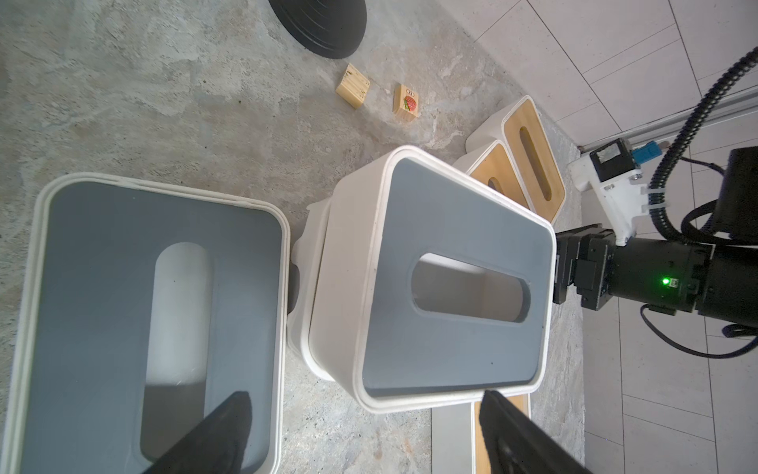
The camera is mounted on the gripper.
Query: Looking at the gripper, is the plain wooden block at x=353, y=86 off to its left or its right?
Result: left
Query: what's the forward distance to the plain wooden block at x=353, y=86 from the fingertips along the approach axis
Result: around 265 mm
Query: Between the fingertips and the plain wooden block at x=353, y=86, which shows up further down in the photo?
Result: the fingertips
